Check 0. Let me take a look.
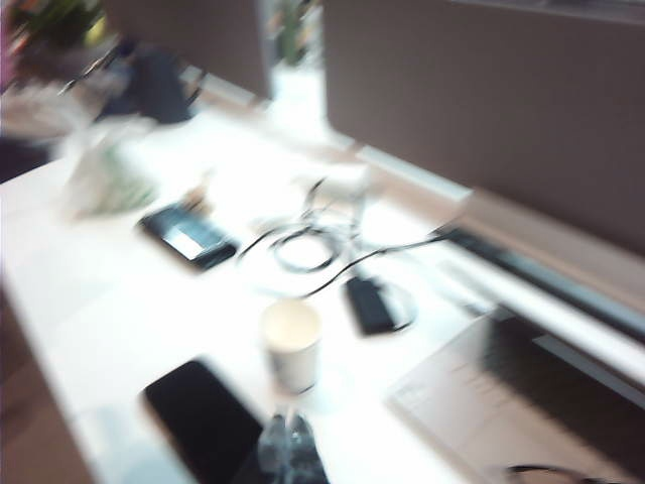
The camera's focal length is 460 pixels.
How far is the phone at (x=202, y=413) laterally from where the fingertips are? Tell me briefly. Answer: Approximately 128 mm to the left.
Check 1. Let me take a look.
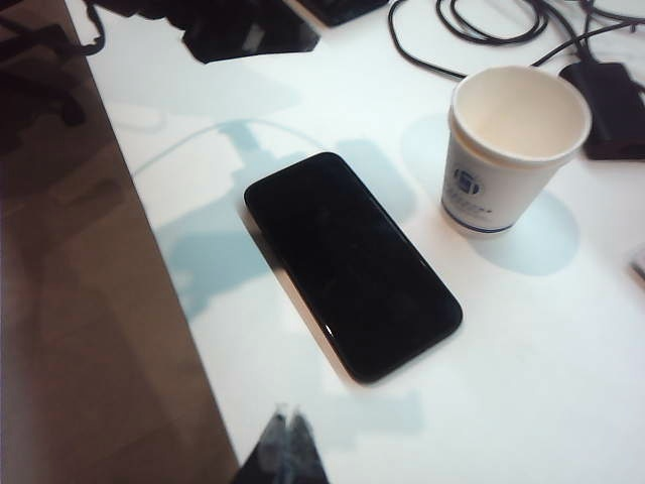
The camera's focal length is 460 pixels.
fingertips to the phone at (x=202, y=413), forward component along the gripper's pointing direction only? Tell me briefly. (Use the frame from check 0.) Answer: 250 mm.
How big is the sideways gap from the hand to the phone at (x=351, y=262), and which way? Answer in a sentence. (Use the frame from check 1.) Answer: I'd say 20 mm to the right.
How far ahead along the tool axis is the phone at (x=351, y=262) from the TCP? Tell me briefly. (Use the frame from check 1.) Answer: Approx. 187 mm.
